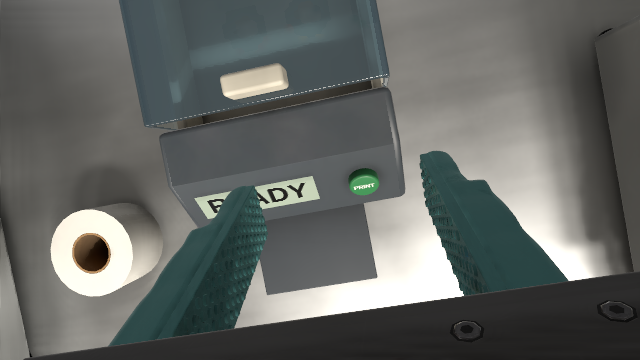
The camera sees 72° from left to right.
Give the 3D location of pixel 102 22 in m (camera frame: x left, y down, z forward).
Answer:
(0.221, -0.160, 0.448)

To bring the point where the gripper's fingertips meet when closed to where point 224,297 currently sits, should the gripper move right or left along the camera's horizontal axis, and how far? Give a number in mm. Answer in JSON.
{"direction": "left", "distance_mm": 37}

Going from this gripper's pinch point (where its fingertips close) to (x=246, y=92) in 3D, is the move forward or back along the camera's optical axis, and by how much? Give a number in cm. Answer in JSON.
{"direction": "forward", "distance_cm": 8.9}

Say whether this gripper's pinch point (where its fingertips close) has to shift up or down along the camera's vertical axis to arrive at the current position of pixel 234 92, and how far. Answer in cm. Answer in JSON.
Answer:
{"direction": "up", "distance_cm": 6.1}

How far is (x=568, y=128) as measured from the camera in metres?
0.402

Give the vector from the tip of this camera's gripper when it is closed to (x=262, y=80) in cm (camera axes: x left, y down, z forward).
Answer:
(4.4, -6.8, 8.5)

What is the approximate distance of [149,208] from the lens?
0.452 metres

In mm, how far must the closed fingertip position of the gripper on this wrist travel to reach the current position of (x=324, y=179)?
135

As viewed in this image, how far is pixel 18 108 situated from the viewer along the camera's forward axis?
0.463m

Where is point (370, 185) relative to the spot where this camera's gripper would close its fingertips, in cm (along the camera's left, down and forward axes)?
(-2.8, -0.3, 13.0)

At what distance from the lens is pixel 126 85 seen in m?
0.448

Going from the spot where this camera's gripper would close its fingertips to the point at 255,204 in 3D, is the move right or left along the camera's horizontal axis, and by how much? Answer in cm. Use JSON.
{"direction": "left", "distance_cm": 3.5}

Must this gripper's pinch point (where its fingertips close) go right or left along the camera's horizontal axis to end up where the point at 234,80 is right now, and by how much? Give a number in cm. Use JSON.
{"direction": "left", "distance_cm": 6.1}

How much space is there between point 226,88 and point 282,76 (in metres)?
0.036

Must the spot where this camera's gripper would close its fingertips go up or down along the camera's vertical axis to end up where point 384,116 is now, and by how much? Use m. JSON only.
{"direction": "up", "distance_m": 0.049}

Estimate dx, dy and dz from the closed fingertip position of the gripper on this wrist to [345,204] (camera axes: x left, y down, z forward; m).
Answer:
(-0.011, 0.012, 0.157)

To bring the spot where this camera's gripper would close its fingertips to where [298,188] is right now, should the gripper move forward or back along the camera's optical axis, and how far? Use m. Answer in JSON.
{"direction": "forward", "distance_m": 0.139}

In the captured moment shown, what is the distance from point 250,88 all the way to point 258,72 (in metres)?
0.011

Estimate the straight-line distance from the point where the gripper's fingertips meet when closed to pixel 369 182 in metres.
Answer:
0.130
